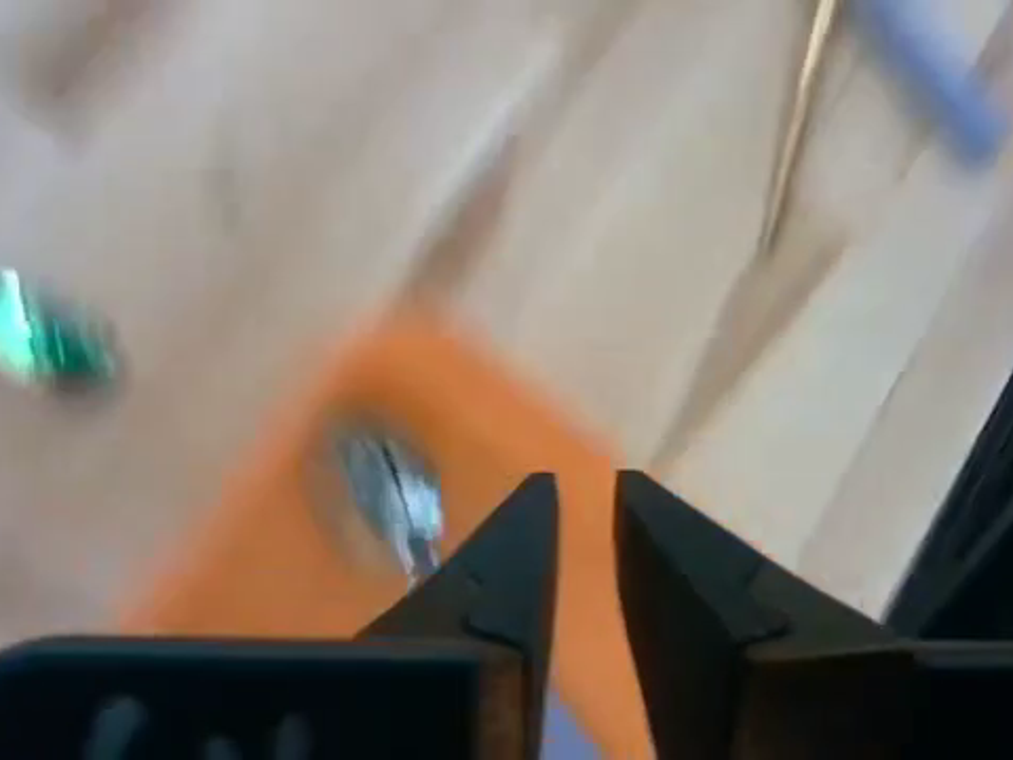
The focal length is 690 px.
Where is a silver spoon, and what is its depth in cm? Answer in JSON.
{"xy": [389, 490], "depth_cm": 19.5}
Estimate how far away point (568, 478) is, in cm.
21.7
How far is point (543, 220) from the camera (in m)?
0.21
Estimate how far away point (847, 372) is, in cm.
25.1
